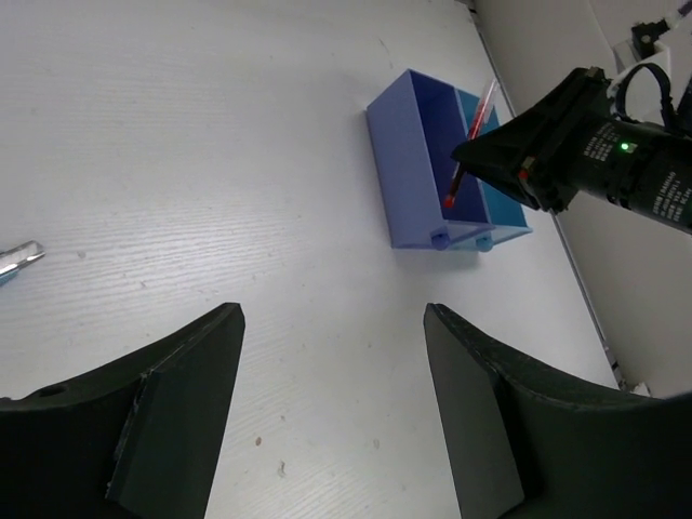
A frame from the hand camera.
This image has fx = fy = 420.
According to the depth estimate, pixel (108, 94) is 30.7cm from the camera.
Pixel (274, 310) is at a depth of 33.7cm.
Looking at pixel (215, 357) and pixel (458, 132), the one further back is pixel (458, 132).
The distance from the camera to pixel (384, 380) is 38.3cm.
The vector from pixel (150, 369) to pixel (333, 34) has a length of 48.3cm.
